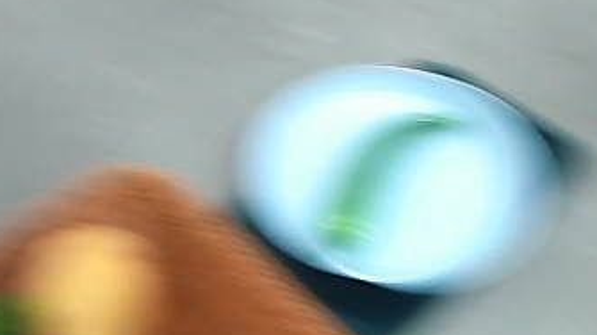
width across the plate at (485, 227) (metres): 0.245
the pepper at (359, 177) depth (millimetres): 611
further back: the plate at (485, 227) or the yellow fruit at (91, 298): plate
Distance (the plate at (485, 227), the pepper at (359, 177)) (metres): 0.104
